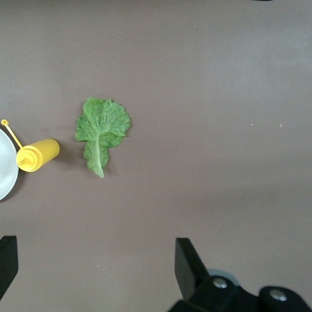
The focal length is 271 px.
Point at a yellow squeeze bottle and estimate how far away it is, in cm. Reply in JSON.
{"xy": [38, 155], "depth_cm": 47.4}
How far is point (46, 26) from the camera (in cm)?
58.6
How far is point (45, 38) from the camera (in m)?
0.589
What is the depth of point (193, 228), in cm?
62.9
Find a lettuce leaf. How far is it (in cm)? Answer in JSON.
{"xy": [100, 131], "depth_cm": 58.8}
